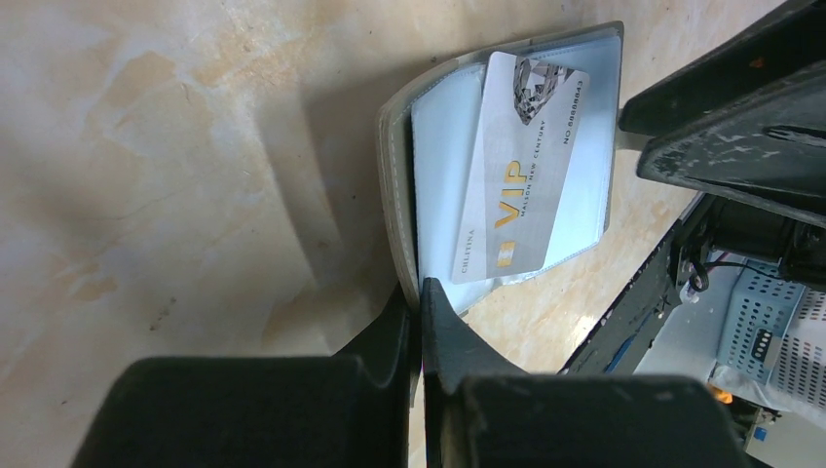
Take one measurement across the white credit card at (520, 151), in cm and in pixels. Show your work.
Physical span ≈ 8.4 cm
Opposite edges: (494, 277), (540, 61)
Apparent span = √((540 - 494)² + (277 - 61)²) = 221 px
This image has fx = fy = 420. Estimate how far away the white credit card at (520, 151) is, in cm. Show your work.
Distance from the camera = focal length · physical span / apparent span = 420 · 8.4 / 221 = 16.0 cm
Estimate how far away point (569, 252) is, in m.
0.20
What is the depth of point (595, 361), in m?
0.33
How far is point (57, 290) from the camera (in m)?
0.09
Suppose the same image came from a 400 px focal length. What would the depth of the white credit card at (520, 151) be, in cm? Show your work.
Distance from the camera = focal length · physical span / apparent span = 400 · 8.4 / 221 = 15.2 cm
